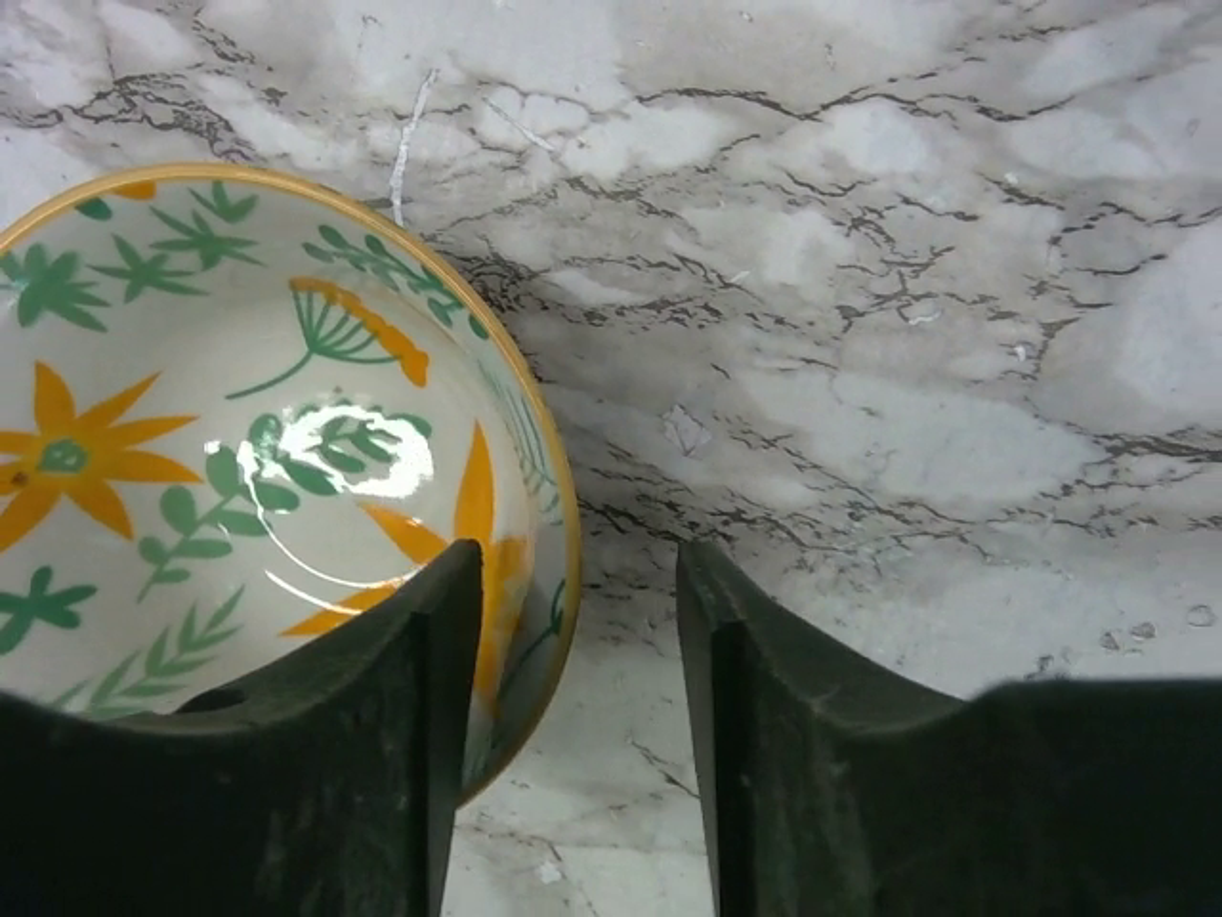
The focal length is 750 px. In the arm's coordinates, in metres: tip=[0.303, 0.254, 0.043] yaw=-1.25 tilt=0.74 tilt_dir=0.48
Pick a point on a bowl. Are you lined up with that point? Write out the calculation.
Bowl: at (264, 405)
Where the gripper would land if lowered vertically: (580, 554)
Error right in the picture ≈ -0.074 m
Error up in the picture ≈ 0.028 m
Picture right, in the arm's axes = (cos(yaw), sin(yaw)) = (cos(-1.25), sin(-1.25)) = (0.315, -0.949)
Picture up, in the arm's axes = (-sin(yaw), cos(yaw)) = (0.949, 0.315)
Move = error right * picture right + error up * picture up = -0.074 * (0.315, -0.949) + 0.028 * (0.949, 0.315) = (0.003, 0.079) m
New position = tip + move = (0.303, 0.254) + (0.003, 0.079) = (0.306, 0.333) m
Distance to move = sqrt(0.003^2 + 0.079^2) = 0.079 m
Lined up (within 0.02 m)? 0.079 >= 0.02, so no
